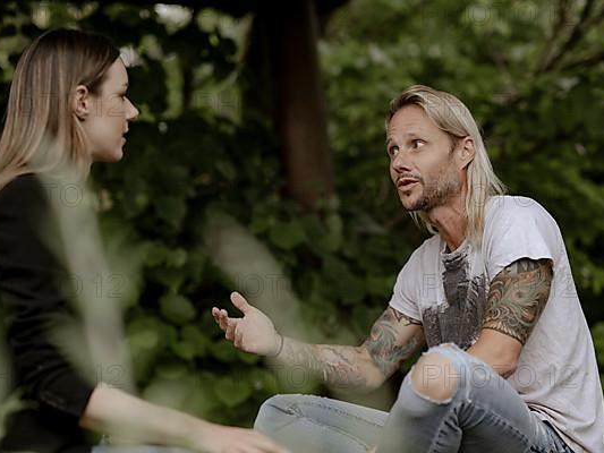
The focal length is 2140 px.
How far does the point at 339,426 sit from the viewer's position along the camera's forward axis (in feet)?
16.1

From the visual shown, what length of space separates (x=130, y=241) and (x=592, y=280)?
2275mm

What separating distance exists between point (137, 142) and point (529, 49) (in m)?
4.23

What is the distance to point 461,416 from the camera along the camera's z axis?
13.4 ft

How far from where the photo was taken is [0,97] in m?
8.24

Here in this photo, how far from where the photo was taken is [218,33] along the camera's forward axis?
8557 mm

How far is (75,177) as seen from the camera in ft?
13.1

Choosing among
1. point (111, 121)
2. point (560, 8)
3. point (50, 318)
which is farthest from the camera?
point (560, 8)

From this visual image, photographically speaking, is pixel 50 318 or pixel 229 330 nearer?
pixel 50 318

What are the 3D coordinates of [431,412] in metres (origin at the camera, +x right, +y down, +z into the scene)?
(0.24, 0.35, 4.00)

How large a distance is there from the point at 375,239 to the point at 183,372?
4.52 feet

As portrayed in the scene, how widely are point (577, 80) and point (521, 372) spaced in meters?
4.44

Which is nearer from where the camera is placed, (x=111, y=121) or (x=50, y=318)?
(x=50, y=318)

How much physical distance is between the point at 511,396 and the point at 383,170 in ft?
19.0

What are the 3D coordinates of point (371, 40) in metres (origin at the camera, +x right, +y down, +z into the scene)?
(0.46, -1.24, 14.28)

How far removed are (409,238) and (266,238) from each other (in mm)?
1292

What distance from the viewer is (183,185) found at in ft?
27.3

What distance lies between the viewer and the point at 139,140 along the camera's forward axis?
8345 millimetres

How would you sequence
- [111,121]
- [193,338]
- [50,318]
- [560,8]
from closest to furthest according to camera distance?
[50,318], [111,121], [193,338], [560,8]

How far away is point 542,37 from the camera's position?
39.3 feet

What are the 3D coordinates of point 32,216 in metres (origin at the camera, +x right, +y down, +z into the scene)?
(-0.47, -0.02, 3.75)

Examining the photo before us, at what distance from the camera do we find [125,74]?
453 cm

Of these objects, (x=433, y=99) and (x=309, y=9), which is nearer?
(x=433, y=99)
